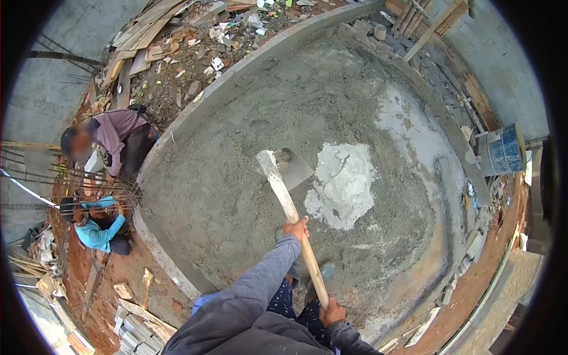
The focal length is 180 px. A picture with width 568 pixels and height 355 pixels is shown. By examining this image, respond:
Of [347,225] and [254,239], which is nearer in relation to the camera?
[347,225]

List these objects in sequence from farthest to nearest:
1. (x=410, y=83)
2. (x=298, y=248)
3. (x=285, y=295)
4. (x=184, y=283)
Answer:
(x=410, y=83) > (x=184, y=283) > (x=285, y=295) > (x=298, y=248)

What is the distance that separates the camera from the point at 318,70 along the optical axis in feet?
4.484

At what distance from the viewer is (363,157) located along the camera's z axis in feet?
3.874

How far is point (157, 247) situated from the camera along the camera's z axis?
1117 mm

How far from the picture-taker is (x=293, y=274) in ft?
3.260

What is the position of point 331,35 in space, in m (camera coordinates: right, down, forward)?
(0.538, -1.497, 1.340)

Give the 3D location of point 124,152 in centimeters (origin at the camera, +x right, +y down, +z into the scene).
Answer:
(-125.1, -24.6, 106.8)

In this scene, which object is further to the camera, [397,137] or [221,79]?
[397,137]

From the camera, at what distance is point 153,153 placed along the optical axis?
45.62 inches

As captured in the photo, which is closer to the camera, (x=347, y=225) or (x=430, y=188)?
(x=347, y=225)

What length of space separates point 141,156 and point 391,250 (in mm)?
2110

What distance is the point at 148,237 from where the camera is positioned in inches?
43.81

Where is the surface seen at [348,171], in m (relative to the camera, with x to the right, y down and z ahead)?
(0.413, -0.066, 1.019)

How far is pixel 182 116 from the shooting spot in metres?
1.158

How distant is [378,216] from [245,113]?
125.0 centimetres

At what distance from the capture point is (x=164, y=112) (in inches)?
52.04

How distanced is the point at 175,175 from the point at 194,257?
27.04 inches

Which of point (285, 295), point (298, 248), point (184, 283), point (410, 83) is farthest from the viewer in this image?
point (410, 83)

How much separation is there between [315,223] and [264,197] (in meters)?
0.430

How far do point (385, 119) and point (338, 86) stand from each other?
508 mm

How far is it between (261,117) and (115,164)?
3.793 feet

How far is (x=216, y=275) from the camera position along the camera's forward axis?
49.21 inches
